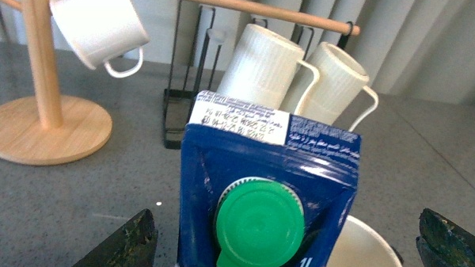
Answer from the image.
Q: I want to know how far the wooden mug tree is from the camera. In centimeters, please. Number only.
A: 35.4
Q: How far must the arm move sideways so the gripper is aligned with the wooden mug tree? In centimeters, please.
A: left: 24.0
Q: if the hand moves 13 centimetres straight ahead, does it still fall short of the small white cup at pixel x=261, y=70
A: Yes
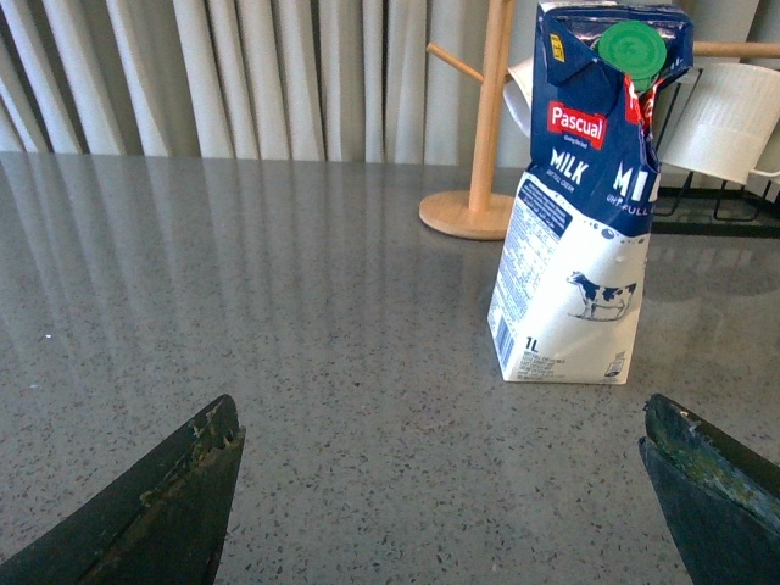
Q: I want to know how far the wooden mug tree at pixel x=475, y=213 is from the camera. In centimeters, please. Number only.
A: 51.2
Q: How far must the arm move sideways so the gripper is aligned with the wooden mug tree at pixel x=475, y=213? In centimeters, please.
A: right: 8.2
